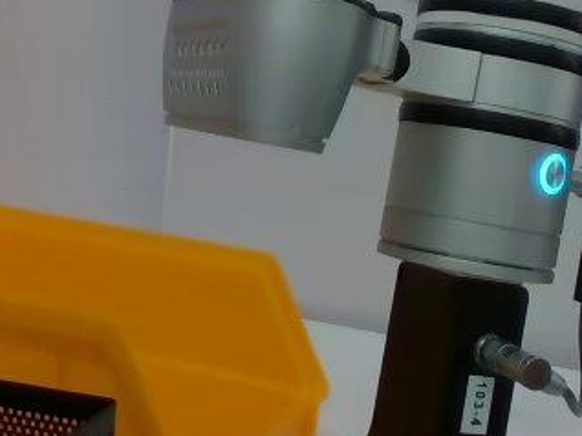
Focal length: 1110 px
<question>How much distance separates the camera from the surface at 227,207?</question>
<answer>The surface at 227,207 sits about 0.908 meters away.</answer>
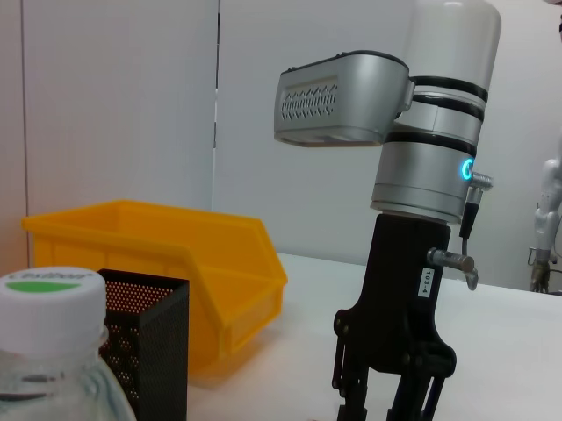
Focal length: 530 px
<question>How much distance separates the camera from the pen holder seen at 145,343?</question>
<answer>The pen holder seen at 145,343 sits about 0.324 meters away.</answer>
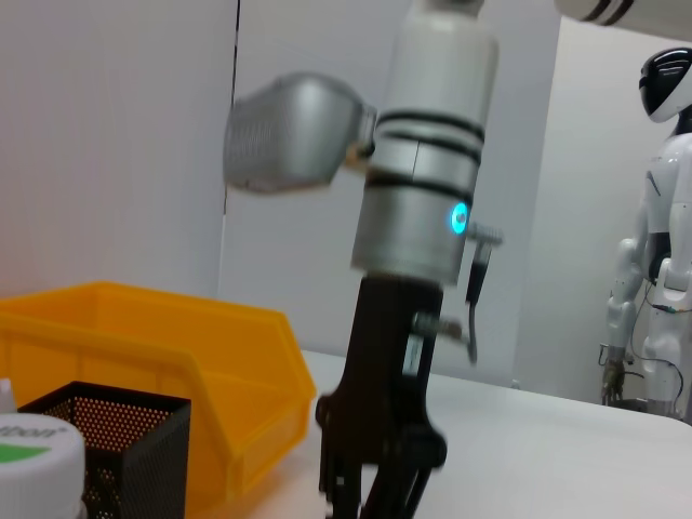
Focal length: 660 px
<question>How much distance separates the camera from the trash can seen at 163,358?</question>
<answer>The trash can seen at 163,358 sits about 0.414 meters away.</answer>
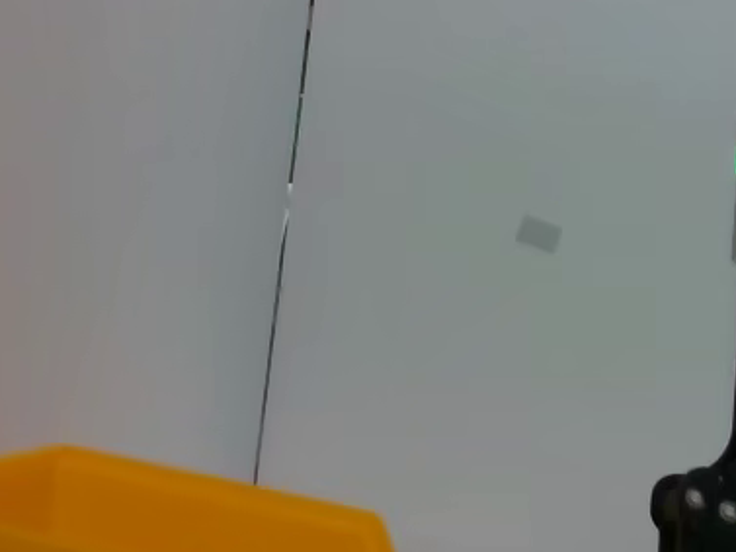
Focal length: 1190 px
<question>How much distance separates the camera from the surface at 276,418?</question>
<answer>The surface at 276,418 sits about 0.928 meters away.</answer>
